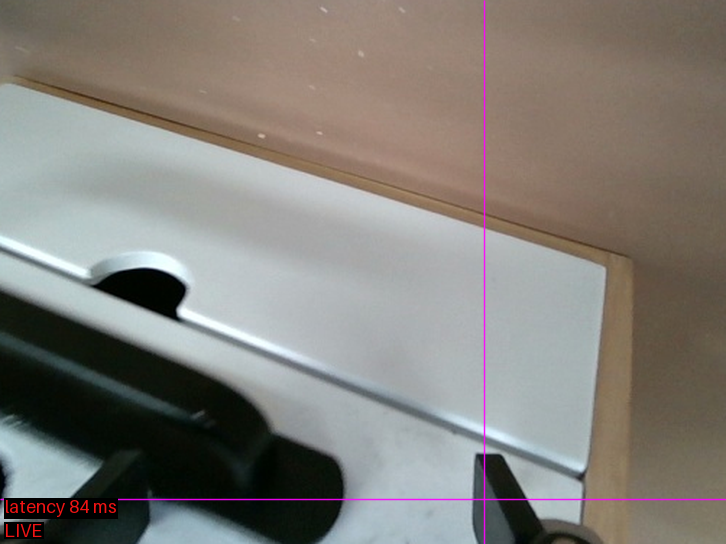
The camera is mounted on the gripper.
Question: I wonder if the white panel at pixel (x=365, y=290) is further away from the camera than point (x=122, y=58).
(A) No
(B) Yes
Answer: A

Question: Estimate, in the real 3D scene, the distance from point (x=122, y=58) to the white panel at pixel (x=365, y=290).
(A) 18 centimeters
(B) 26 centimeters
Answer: A

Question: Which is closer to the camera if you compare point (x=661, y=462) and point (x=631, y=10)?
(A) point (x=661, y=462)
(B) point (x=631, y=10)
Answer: B

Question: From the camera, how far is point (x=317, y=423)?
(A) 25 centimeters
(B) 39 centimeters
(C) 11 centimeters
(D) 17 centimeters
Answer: D

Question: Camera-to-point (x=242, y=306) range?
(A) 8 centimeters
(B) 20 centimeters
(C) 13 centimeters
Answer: B

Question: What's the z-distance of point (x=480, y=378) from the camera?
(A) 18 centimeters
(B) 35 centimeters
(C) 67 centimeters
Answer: A

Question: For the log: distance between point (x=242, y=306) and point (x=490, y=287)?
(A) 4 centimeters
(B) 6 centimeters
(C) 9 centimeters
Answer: C

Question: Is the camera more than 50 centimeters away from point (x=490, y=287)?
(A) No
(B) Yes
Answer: A

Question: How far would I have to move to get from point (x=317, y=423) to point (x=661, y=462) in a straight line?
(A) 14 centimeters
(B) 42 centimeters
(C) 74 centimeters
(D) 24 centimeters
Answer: D

